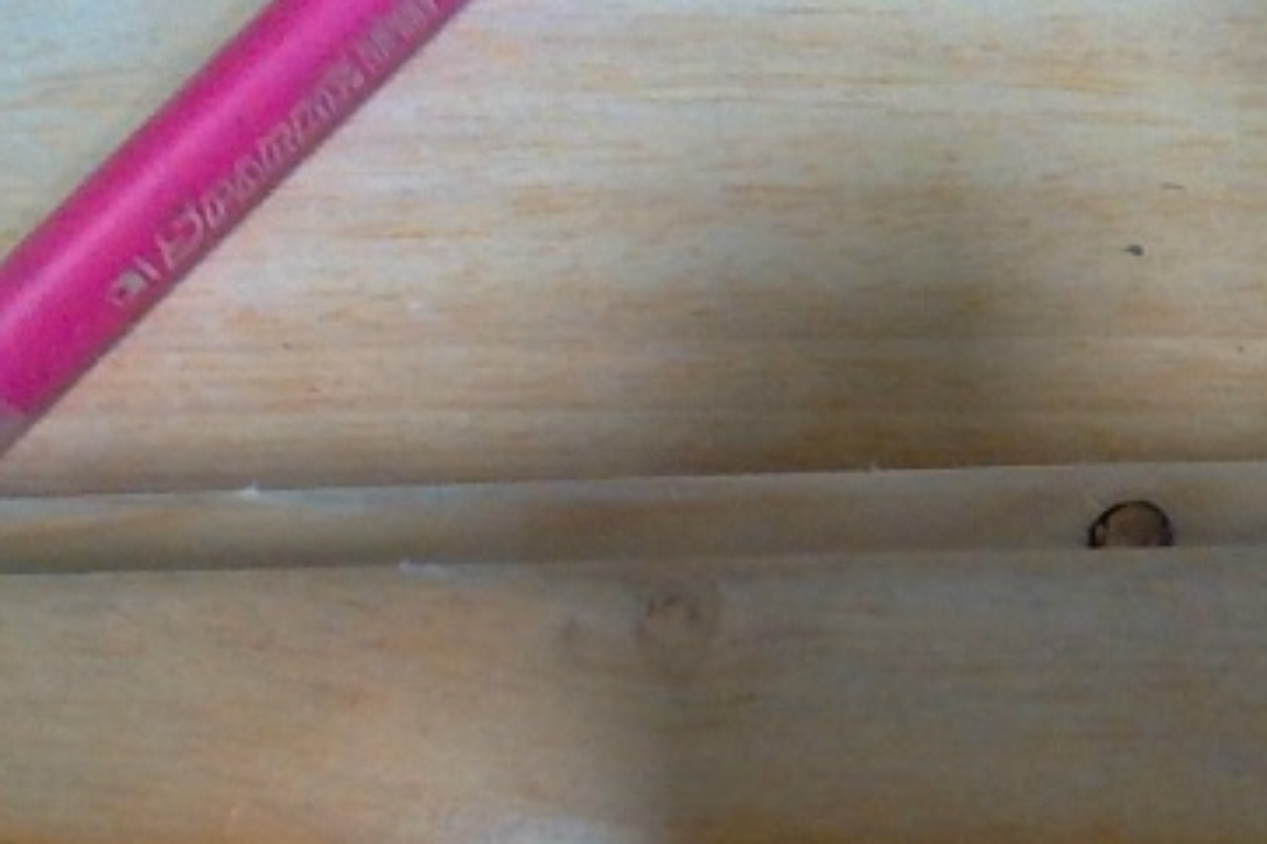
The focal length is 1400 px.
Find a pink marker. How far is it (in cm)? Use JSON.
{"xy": [197, 148], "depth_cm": 14.9}
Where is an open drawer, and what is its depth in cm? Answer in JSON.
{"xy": [652, 712], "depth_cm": 6.8}
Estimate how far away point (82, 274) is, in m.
0.15
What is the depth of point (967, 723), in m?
0.07
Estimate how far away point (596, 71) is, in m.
0.16
